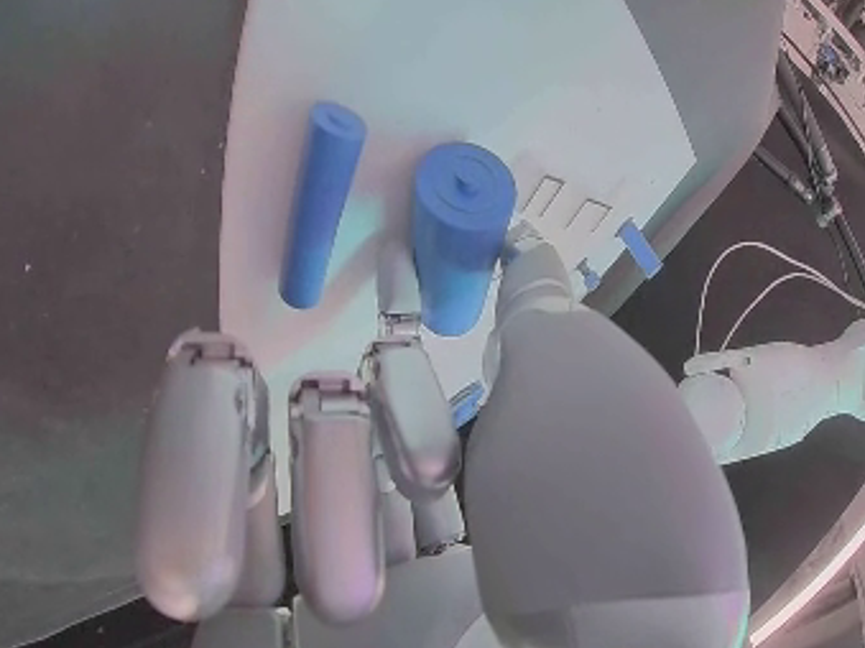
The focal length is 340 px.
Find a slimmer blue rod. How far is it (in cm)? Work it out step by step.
Position in the image: (320, 197)
Opposite edges: (301, 309), (341, 109)
Apparent size = sqrt((341 - 301)**2 + (309 - 109)**2) = 204 px
Physical size ~ 4.9 cm
Distance from the camera = focal length * physical size / apparent size = 340 * 4.9 / 204 = 8.2 cm
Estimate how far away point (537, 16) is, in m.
0.088
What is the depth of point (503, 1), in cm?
7.8
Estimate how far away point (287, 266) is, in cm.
8.9
